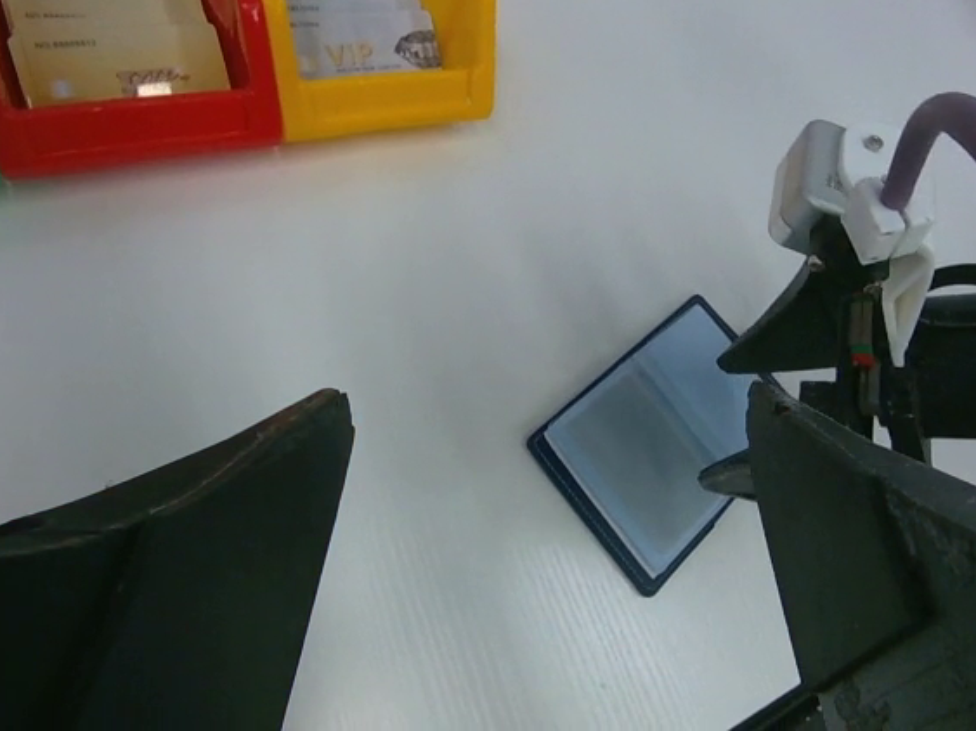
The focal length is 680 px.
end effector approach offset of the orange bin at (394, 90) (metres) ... 0.242
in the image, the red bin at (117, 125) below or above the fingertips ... above
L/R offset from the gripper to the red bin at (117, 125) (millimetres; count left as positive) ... 196
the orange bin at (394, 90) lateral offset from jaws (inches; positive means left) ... 3.2
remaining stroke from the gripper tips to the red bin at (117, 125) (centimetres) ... 18.0
